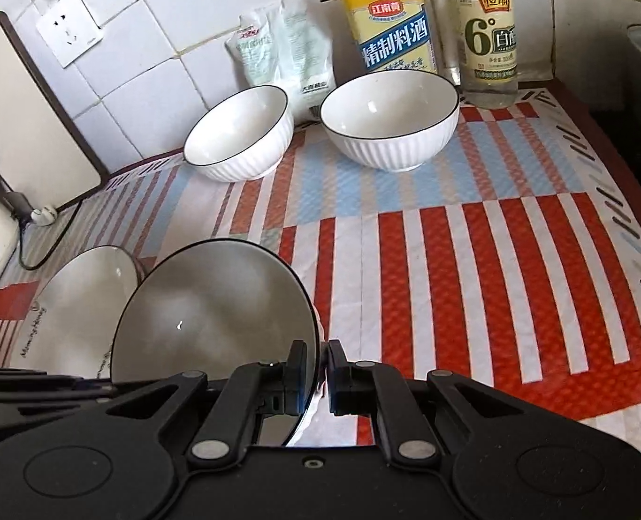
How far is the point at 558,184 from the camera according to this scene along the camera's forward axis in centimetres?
23.5

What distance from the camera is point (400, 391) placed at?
3.16 inches

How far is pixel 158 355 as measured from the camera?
165mm

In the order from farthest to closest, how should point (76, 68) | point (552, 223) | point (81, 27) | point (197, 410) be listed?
point (76, 68) → point (81, 27) → point (552, 223) → point (197, 410)

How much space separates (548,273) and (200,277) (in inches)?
8.52

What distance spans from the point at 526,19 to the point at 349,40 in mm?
210

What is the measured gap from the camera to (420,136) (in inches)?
9.01

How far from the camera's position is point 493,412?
71mm

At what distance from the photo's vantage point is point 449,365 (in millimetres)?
186

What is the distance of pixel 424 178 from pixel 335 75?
176 millimetres

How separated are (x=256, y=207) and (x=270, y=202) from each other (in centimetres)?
1.3

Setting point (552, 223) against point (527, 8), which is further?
point (527, 8)

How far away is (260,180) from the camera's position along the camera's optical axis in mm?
344

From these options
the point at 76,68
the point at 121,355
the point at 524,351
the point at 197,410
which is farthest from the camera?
the point at 76,68

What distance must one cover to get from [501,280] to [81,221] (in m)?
0.548

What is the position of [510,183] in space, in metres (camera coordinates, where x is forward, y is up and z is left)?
(0.249, 0.063, -0.154)

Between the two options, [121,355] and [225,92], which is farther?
[225,92]

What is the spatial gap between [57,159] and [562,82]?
72.4cm

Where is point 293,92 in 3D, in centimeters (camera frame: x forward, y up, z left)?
(34.2, 17.9, 2.8)

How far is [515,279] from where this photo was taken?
20.4 cm

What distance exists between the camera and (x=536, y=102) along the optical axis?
301mm

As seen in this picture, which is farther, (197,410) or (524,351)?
(524,351)

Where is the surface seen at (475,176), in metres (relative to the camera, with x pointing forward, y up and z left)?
(0.264, 0.070, -0.129)
